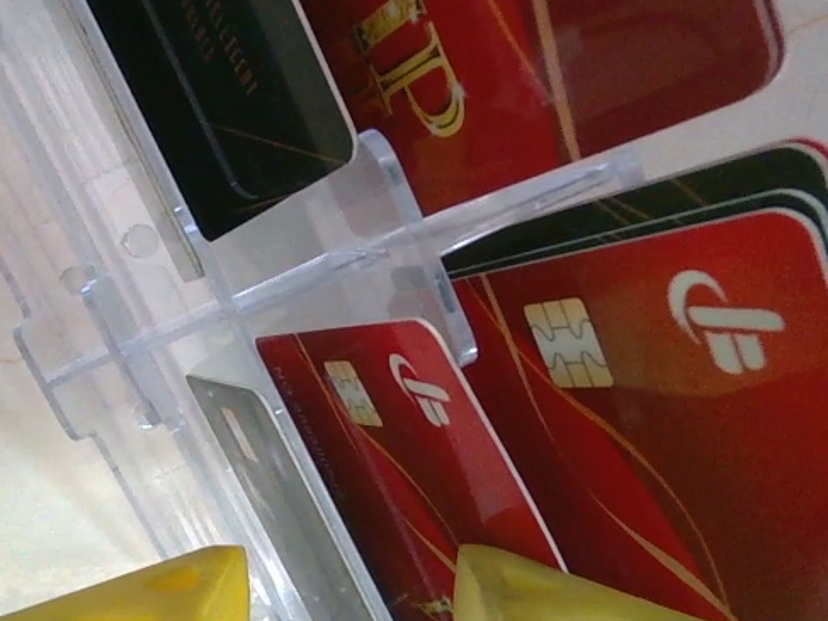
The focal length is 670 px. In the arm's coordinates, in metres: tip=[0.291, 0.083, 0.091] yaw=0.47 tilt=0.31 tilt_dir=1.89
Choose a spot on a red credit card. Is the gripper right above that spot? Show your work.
Red credit card: pixel (398, 444)
Spot straight below the gripper: (339, 423)
Gap right in the image ≈ 0.006 m
Gap up in the image ≈ 0.018 m, after correcting for the viewing angle (in raw pixels, the point is below the landing spot)
Image right, in the arm's axes = (cos(yaw), sin(yaw)) = (cos(0.47), sin(0.47)) = (0.892, 0.453)
Image up, in the arm's axes = (-sin(yaw), cos(yaw)) = (-0.453, 0.892)
Move = gap right · image right + gap up · image up = 0.006 · (0.892, 0.453) + 0.018 · (-0.453, 0.892) = (-0.003, 0.019) m
New position = tip + move = (0.291, 0.083) + (-0.003, 0.019) = (0.288, 0.102) m
Distance to move = √((-0.003)² + 0.019²) = 0.019 m
Lined up (within 0.02 m)? 0.019 < 0.02, so yes
